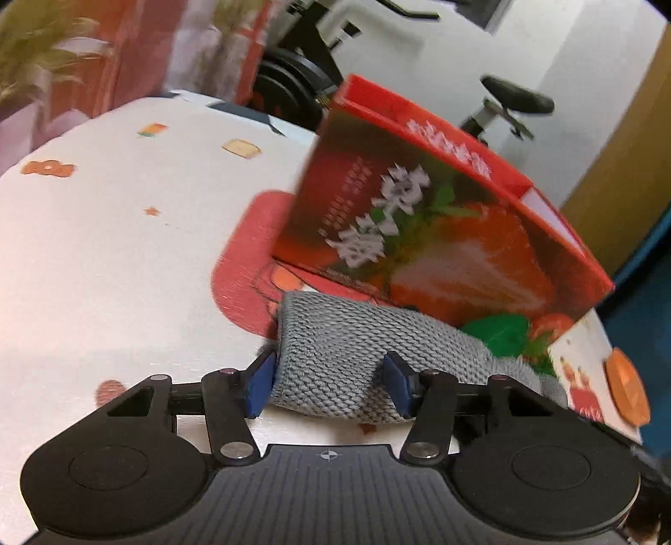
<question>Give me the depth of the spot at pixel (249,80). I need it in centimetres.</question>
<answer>68.6 cm</answer>
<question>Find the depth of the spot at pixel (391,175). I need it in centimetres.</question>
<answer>18.8 cm</answer>
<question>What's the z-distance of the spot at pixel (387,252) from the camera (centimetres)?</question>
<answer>22.7 cm</answer>
